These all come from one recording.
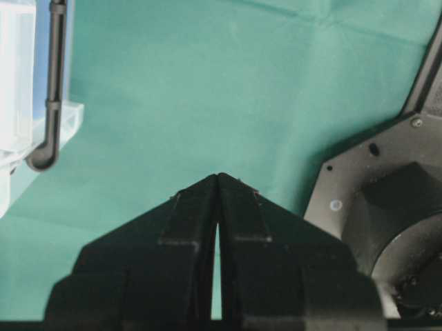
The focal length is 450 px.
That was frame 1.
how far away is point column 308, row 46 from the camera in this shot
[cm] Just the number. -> 36.6
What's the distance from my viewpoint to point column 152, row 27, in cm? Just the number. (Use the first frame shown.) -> 36.3
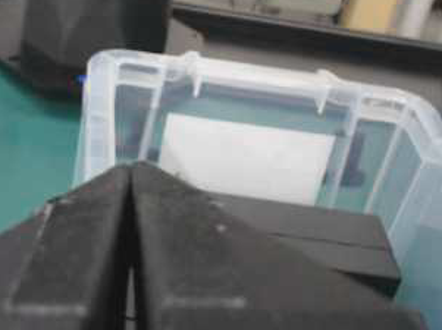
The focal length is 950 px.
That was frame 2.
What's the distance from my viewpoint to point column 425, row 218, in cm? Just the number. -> 50.0
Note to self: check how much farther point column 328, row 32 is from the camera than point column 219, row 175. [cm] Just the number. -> 46.7
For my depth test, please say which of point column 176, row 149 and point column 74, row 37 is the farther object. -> point column 74, row 37
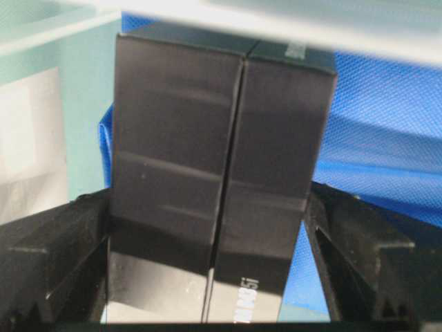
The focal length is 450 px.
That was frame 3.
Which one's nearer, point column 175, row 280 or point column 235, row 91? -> point column 235, row 91
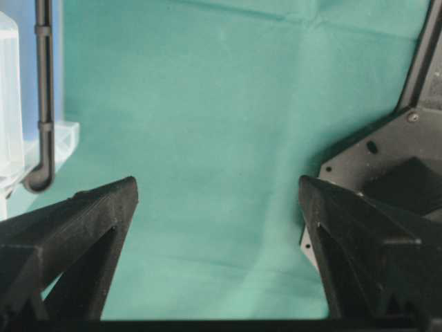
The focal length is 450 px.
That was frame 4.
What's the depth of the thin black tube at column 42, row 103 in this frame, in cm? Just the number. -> 27.9
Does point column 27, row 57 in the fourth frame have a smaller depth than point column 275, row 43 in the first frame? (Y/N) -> Y.
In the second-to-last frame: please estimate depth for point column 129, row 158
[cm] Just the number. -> 12.4
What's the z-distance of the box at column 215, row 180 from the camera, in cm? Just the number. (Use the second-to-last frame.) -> 11.7
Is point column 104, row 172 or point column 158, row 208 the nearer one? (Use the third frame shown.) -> point column 158, row 208
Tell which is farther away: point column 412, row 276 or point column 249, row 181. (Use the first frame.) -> point column 249, row 181
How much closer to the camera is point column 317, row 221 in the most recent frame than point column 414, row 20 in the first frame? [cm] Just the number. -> 21.7
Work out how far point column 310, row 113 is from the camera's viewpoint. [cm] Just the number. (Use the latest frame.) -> 38.5
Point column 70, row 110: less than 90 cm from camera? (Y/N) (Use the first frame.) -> Y.
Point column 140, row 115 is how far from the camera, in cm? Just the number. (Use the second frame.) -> 53.0
